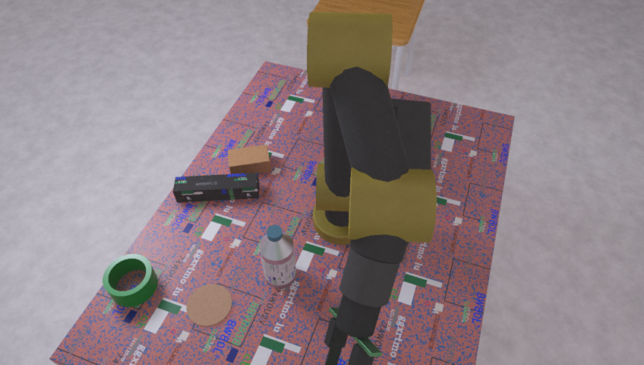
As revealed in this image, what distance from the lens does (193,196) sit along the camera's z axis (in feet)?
3.768

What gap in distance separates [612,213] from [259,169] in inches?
59.71

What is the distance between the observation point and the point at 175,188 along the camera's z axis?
1.136m

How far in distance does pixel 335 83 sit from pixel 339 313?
1.060ft

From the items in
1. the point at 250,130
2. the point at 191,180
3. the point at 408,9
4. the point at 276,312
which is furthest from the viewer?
the point at 408,9

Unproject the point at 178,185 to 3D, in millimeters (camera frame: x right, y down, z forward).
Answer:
(-340, 6, 1142)

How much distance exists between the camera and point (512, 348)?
5.192 feet

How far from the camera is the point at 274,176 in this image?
1.217 metres

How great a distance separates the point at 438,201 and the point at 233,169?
508 millimetres

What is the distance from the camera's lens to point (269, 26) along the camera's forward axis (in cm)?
280.7

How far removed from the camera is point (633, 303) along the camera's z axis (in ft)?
5.522

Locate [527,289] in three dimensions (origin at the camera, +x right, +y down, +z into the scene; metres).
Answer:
(0.734, 0.381, 1.719)

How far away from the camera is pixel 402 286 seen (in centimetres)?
101.7

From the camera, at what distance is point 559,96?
239.5 centimetres

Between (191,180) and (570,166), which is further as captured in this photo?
(570,166)

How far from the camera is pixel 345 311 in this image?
2.212 ft

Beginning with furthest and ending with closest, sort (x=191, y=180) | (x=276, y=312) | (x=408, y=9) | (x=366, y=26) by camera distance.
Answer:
(x=408, y=9) > (x=191, y=180) > (x=276, y=312) > (x=366, y=26)

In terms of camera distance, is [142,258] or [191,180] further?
[191,180]

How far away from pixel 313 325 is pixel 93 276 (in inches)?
45.15

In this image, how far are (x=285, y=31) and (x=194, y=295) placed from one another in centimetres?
209.1

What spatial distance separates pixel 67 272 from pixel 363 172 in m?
1.545

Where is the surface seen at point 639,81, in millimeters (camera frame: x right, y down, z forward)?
(1628, -515, 2464)
